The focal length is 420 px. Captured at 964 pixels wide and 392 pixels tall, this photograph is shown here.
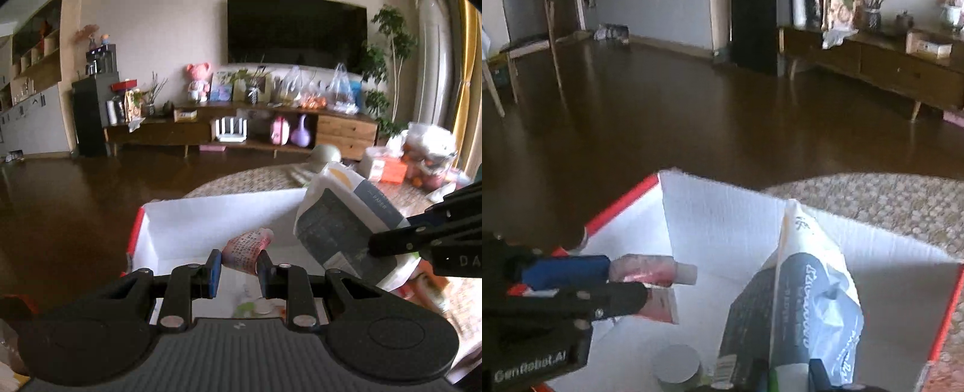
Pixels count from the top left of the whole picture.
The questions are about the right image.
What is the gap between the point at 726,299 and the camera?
39.5cm

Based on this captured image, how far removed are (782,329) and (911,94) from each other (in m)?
1.95

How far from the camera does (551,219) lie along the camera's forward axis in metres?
1.61

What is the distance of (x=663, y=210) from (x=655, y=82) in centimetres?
257.8

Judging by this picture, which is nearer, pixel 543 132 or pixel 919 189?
pixel 919 189

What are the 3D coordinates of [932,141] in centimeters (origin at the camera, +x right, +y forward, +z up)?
(92.9, 174.3, 27.5)

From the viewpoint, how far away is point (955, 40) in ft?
5.07

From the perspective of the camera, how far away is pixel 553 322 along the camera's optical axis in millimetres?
146

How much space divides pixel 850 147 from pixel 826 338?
1.74 m

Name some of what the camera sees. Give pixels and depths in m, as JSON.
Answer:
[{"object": "box", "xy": [889, 268], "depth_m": 0.293}, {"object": "pink tube", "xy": [656, 274], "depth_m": 0.210}, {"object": "small round jar", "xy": [679, 364], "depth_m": 0.329}]

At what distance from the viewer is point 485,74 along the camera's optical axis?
2.57m

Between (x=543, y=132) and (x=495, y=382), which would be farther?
(x=543, y=132)

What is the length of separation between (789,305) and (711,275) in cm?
30.0

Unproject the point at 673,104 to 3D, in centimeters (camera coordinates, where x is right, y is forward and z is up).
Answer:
(-29.6, 243.1, 53.5)

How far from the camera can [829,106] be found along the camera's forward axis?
7.078 feet

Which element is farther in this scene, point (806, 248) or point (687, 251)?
point (687, 251)

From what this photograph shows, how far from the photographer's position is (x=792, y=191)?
1.797 ft

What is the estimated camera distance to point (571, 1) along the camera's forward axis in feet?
15.48
